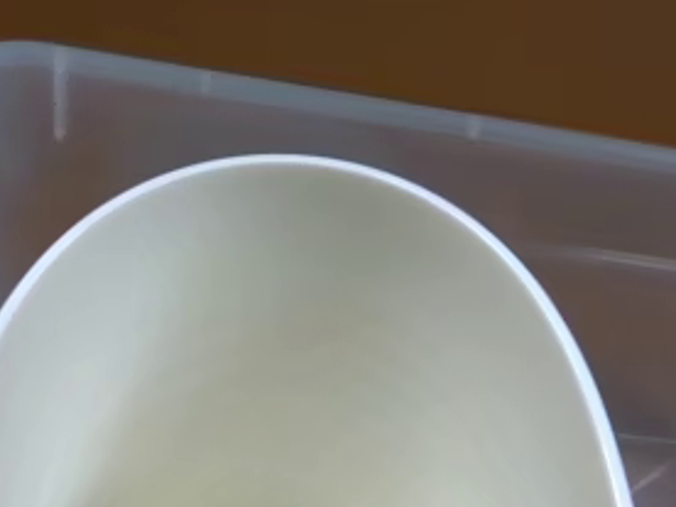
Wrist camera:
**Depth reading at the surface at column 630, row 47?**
469 millimetres

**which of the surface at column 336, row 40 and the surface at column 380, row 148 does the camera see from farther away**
The surface at column 336, row 40

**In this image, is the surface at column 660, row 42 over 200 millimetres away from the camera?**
Yes

